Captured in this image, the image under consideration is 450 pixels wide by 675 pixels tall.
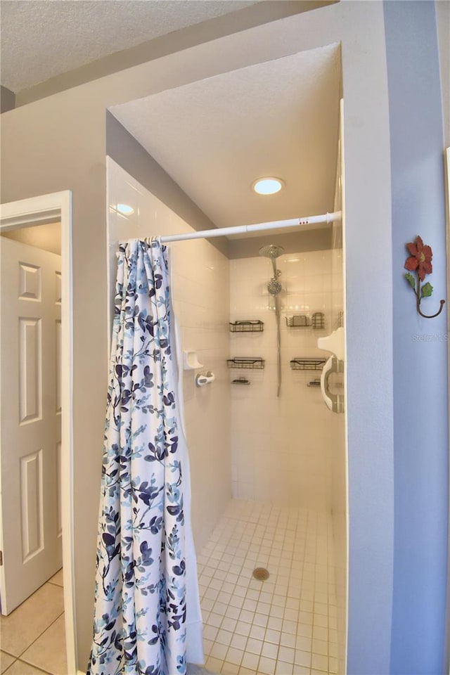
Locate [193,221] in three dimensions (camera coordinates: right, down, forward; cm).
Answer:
(-22, -82, 197)

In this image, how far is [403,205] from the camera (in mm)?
818

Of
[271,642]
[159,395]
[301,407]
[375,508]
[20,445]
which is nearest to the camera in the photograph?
[375,508]

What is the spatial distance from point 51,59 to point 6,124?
37cm

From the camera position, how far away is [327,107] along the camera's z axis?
3.82 feet

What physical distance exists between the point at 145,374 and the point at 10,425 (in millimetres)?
1105

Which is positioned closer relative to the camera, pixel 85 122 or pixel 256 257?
pixel 85 122

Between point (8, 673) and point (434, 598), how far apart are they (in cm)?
181

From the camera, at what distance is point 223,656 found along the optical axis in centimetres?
125

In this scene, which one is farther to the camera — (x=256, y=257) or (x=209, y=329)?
(x=256, y=257)

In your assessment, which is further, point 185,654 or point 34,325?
point 34,325

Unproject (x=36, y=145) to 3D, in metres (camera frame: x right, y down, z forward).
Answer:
(-0.87, -0.88, 1.27)

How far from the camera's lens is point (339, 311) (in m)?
1.10

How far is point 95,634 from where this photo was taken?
102 cm

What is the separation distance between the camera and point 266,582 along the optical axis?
1640mm

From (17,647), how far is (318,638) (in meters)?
1.47

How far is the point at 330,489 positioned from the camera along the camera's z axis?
223 cm

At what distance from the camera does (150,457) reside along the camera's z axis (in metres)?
1.03

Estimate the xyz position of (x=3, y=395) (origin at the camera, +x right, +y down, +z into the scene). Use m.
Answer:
(-1.23, 0.32, 1.53)

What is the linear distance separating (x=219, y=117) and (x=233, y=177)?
463mm

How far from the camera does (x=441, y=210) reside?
2.64ft

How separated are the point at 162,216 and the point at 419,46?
121 cm

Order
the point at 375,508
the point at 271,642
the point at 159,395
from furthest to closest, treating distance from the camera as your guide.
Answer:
the point at 271,642 → the point at 159,395 → the point at 375,508
